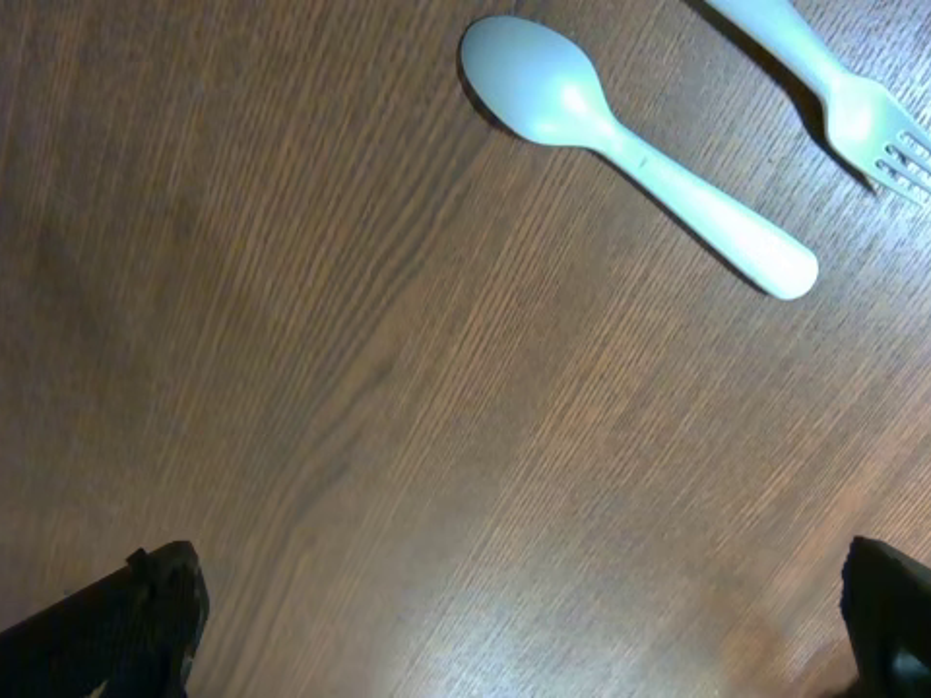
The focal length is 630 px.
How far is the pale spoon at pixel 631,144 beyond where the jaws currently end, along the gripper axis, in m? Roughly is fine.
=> 0.16 m.
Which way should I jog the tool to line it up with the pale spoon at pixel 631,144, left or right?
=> Right.
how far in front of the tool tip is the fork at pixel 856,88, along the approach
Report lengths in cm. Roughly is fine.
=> 16 cm.
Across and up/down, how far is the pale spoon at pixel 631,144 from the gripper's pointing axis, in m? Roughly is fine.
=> 0.04 m to the right, 0.04 m up.
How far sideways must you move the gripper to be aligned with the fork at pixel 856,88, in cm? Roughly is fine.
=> 12 cm to the right.
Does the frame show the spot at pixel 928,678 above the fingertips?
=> No.
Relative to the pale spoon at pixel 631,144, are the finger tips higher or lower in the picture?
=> Lower.
